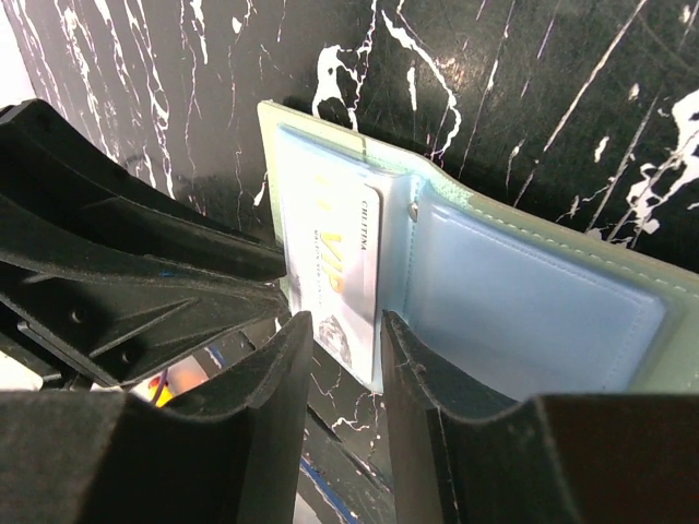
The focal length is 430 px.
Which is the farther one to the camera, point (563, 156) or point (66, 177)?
point (66, 177)

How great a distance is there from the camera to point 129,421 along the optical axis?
0.111ft

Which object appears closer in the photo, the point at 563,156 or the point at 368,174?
the point at 563,156

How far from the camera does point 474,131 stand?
0.360 ft

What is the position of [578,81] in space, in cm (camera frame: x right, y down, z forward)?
(4.7, -3.8, 8.8)

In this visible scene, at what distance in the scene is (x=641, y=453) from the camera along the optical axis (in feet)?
0.102

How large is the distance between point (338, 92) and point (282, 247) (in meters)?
0.079

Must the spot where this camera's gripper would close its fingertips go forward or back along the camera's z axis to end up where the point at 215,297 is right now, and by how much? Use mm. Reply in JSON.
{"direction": "forward", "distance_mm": 24}

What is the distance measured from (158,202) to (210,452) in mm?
157

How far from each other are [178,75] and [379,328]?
17.0cm

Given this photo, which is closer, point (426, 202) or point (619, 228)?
point (619, 228)

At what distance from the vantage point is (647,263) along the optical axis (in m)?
0.085

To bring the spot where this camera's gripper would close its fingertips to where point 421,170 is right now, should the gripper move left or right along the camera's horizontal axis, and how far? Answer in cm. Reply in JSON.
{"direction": "right", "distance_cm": 2.1}

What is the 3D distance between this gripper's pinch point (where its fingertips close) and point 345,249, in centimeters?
2.6

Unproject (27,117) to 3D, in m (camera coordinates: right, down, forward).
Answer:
(-0.121, -0.056, 0.159)

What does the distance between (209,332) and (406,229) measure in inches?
4.12

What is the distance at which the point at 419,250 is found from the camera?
0.125 metres

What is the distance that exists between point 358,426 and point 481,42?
0.614ft

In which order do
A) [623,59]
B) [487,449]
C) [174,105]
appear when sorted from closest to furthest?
[487,449] → [623,59] → [174,105]

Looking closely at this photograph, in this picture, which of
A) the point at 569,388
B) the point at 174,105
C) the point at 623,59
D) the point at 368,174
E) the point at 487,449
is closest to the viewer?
the point at 487,449

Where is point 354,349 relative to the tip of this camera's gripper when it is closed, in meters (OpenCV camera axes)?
(0.003, 0.014, 0.022)

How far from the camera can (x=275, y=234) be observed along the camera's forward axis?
0.200 meters

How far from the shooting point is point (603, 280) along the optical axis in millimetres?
86

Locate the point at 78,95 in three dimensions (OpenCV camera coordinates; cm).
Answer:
(-24.6, -15.5, 38.3)

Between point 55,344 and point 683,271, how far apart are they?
0.198 metres

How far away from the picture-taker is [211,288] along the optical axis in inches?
6.55

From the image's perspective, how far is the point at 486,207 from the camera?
0.345ft
